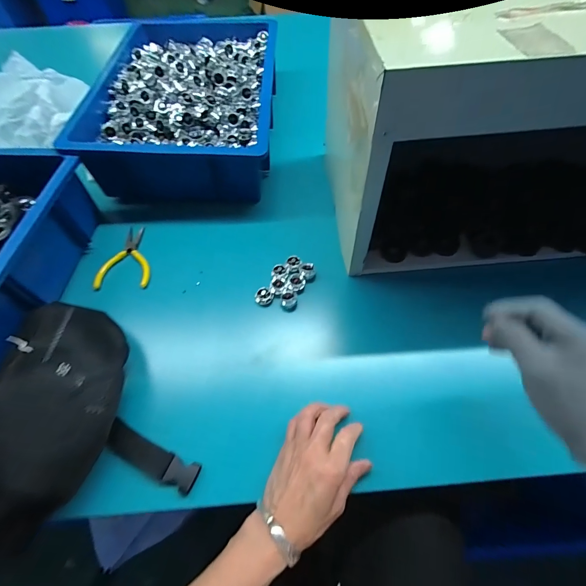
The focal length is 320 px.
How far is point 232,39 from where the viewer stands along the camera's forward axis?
67.9cm

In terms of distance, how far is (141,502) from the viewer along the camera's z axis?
12.87 inches

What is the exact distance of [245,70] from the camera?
2.026 feet

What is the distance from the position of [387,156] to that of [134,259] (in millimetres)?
399

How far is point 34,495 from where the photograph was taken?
29.2 centimetres

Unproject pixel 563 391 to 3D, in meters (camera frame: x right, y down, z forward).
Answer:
(0.212, 0.077, 0.246)

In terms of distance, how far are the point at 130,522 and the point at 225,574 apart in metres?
0.554

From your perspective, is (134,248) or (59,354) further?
(134,248)

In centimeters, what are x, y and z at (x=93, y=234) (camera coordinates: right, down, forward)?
(-32.8, -9.6, 52.2)

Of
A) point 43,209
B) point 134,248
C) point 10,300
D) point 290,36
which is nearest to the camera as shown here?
point 10,300

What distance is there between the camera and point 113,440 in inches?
13.43

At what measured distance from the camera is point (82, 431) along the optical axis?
320 mm

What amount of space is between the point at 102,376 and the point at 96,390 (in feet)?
0.059

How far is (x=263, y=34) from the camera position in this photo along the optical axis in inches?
26.30

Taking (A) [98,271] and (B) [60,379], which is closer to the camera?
(B) [60,379]

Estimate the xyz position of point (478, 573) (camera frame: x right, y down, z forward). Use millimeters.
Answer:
(523, 792, 887)

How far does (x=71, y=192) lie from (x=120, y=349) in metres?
0.260

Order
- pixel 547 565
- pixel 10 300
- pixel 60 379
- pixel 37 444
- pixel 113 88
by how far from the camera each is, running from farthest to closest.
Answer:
pixel 547 565 → pixel 113 88 → pixel 10 300 → pixel 60 379 → pixel 37 444

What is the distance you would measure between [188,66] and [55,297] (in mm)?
442

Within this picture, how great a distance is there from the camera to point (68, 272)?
18.60 inches

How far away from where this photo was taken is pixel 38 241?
0.406 meters

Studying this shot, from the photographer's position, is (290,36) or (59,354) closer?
(59,354)

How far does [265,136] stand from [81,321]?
1.206 feet
